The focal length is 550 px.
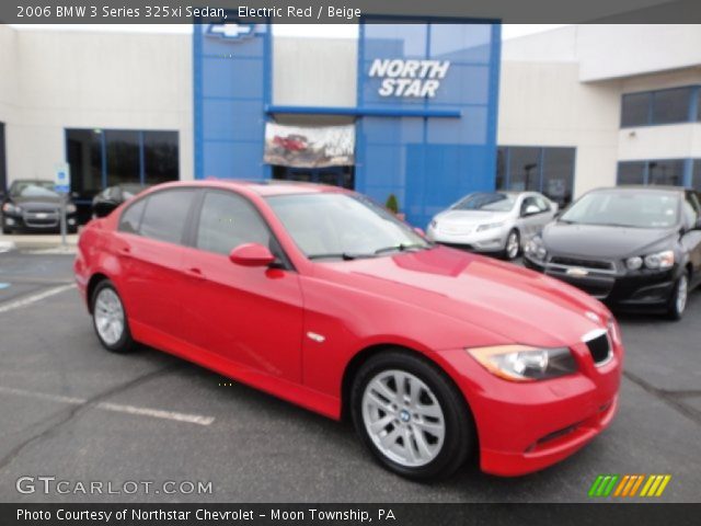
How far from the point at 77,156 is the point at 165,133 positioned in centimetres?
327

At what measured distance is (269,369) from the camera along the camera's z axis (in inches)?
135

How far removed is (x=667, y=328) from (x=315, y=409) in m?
4.64

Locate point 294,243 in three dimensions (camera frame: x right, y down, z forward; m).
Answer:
(-0.35, -0.12, 3.44)

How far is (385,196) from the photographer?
701 inches

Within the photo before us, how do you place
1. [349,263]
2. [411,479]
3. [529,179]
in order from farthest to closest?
[529,179] → [349,263] → [411,479]

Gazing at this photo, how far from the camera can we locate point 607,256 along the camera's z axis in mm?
6066

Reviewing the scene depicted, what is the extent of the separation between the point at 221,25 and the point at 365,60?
14.9 feet

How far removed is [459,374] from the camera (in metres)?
2.61

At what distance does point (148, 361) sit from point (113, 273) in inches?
31.7

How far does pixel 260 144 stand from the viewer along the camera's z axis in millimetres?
17484

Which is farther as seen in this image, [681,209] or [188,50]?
[188,50]

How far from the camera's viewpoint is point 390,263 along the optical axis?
347 cm

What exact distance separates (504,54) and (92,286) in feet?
83.1

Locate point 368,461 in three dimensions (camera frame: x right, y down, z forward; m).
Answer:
(0.10, 1.11, 3.05)

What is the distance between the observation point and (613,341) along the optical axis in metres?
3.21

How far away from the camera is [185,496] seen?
2.75 meters

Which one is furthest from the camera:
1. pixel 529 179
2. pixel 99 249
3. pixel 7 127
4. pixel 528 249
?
pixel 529 179

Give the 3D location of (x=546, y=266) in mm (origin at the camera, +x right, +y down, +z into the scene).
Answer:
(2312, 45, 6473)

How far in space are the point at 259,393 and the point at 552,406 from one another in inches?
84.3

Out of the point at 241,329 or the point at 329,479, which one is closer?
the point at 329,479

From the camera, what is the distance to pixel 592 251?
6211 millimetres

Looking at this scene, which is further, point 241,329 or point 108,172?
point 108,172
